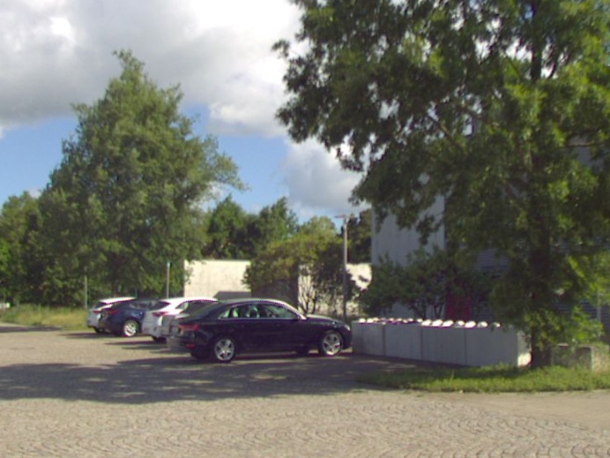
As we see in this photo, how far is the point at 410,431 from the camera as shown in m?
9.19

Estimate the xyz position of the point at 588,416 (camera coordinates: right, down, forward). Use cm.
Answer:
(336, 217, 1054)

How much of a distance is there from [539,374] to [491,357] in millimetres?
3518

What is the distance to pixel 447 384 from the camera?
540 inches

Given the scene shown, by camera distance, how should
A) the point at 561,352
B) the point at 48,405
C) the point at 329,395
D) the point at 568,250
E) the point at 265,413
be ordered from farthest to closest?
the point at 561,352, the point at 568,250, the point at 329,395, the point at 48,405, the point at 265,413

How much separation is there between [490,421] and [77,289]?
2735 inches

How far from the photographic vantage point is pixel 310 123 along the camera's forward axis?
15074 millimetres

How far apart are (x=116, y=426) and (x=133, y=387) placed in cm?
515

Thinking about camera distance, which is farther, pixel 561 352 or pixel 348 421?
pixel 561 352

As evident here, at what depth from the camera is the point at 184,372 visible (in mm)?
17513

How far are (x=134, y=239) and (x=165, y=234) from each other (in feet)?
6.28

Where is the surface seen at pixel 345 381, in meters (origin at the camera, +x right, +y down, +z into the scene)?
(0.69, 2.57, 15.16)

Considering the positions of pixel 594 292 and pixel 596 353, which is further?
pixel 596 353

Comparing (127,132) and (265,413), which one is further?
(127,132)

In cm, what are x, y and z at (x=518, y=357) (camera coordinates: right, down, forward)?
(412, 244, 1718)

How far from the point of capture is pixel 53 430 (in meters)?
9.21

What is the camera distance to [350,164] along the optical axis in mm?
14278

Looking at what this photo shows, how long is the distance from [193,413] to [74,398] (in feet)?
8.90

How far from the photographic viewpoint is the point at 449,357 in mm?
19106

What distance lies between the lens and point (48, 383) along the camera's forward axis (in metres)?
15.6

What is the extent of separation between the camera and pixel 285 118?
1538 cm

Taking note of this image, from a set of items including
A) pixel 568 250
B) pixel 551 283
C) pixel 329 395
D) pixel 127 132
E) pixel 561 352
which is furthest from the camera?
pixel 127 132

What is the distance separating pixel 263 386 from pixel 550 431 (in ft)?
20.0
